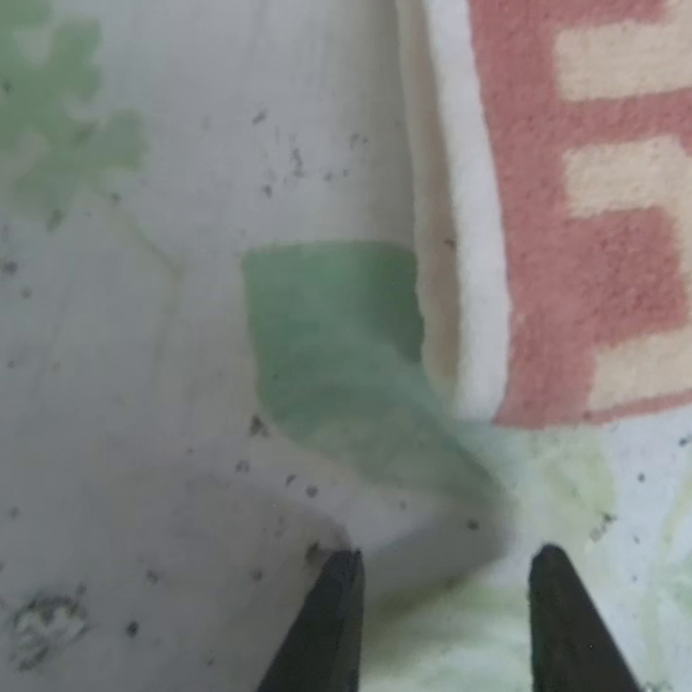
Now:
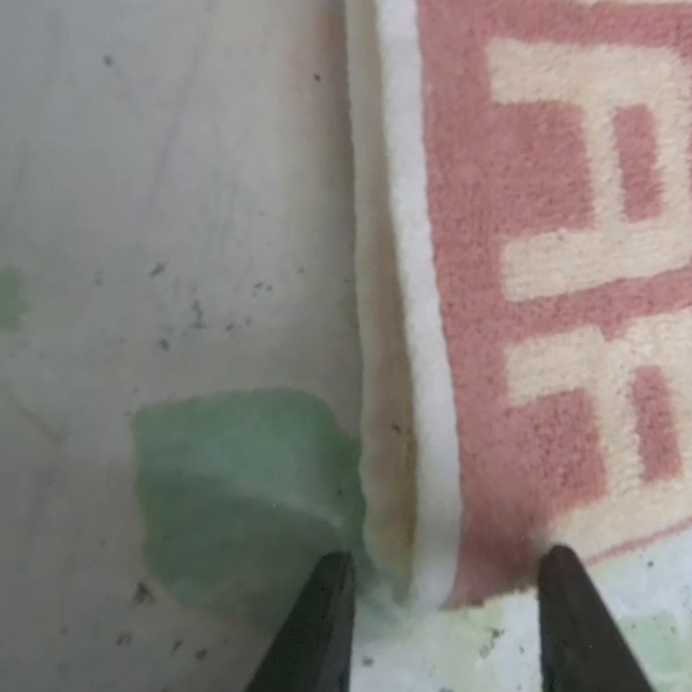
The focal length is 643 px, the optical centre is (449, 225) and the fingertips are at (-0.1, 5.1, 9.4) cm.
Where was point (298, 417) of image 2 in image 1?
[395, 271]
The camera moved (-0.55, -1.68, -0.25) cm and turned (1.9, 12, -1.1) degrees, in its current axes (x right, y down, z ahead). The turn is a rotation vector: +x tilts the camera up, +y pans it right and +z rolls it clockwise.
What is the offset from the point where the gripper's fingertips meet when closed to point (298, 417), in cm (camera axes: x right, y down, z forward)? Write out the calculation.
Same point in image 1: (395, 271)
Lens distortion: small, but non-square pixels can throw off triangulation
Estimated depth ≈ 9.2 cm
Right of the camera ≈ -2.2 cm
Down from the camera ≈ 2.6 cm
From the fingertips = (right, down, depth) − fingertips = (-2.2, 2.6, 9.2) − (-0.1, 5.1, 9.4) = (-2.1, -2.5, -0.2) cm
Would the fingertips close on that exact spot? no
